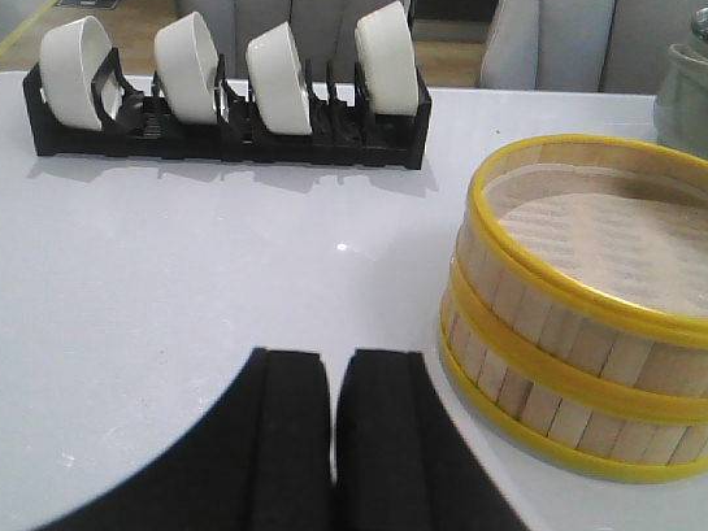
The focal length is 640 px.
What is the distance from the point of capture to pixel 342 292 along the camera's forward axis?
0.519 meters

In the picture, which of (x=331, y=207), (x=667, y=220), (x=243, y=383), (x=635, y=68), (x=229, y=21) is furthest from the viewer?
(x=229, y=21)

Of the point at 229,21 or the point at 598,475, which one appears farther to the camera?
the point at 229,21

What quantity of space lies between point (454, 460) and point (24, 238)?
0.541 m

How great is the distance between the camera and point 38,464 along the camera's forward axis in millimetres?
370

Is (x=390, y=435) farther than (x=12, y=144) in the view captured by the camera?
No

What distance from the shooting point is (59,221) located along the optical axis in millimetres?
561

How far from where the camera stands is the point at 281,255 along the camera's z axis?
552mm

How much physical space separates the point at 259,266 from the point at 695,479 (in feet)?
1.133

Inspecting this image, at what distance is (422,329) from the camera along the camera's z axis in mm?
494

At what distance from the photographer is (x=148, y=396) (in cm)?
41.7

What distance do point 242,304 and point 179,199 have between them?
0.542ft

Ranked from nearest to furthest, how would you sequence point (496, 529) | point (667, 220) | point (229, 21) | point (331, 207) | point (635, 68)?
point (496, 529), point (667, 220), point (331, 207), point (635, 68), point (229, 21)

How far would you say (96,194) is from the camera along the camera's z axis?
1.967 ft

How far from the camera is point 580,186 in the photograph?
0.498 meters

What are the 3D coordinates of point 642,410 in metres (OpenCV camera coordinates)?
(0.159, 0.080, 0.362)

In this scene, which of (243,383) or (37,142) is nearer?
(243,383)

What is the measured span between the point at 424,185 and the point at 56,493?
1.476 feet

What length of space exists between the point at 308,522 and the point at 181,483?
1.5 cm

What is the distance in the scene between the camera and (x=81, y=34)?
61.1 centimetres

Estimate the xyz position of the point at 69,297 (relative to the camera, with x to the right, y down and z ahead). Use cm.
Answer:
(-21.7, 2.5, 48.4)

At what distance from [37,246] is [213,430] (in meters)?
0.510

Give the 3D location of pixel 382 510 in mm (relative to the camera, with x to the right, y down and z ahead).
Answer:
(3, 28, 74)
